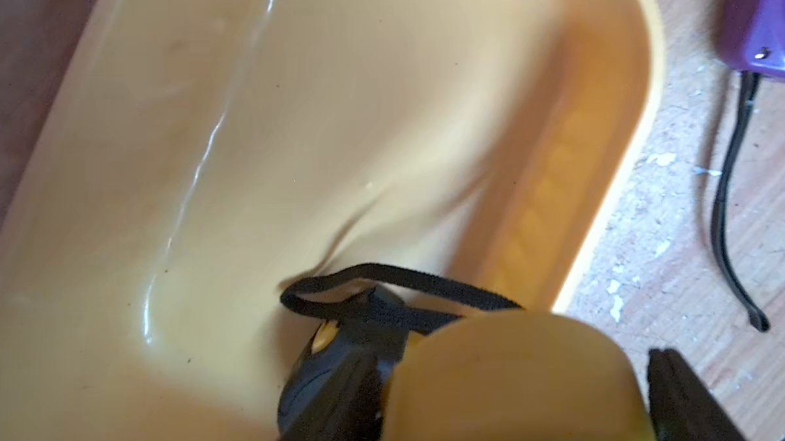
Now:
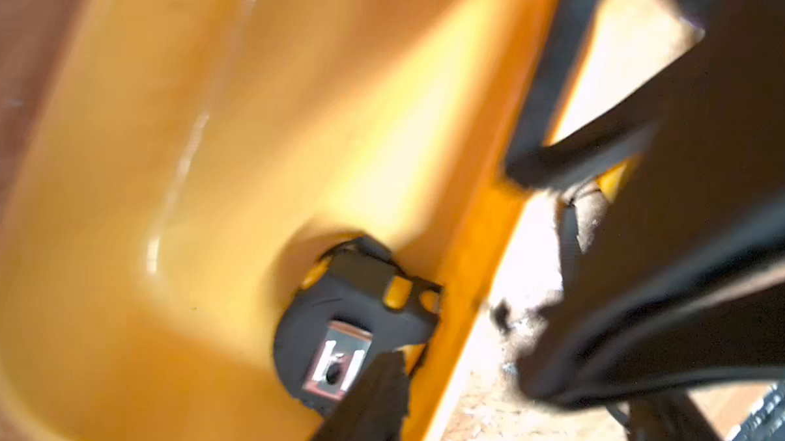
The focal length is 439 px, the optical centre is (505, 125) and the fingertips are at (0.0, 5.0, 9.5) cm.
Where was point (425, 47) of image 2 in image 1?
[445, 85]
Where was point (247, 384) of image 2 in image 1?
[247, 440]
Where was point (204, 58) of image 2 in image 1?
[205, 95]
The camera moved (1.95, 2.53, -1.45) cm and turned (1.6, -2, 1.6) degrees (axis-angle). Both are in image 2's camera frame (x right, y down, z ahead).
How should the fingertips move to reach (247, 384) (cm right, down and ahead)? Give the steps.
Match in image 1: (247, 440)
Lens distortion: small
Without the rotation = (247, 440) rotated by (-1.6, 2, -1.6) degrees = (271, 459)
Parallax in y = 459 - 384 = 75 px
Pixels from centre = 459 - 125 = 334 px
Depth = (focal length * move down - pixels from centre * move ahead) / parallax = (439 * 2.53 - 334 * (-1.45)) / 75 = (1110.67 - (-484.3)) / 75 = 1594.97 / 75 = 21.3 cm
Right of the camera ~ -12.6 cm
Down from the camera ~ 11.9 cm
Offset = (right, down, depth) - fingertips = (-12.6, 11.9, 21.3) - (0.0, 5.0, 9.5) = (-12.6, 6.9, 11.8) cm
Between the fingers? no
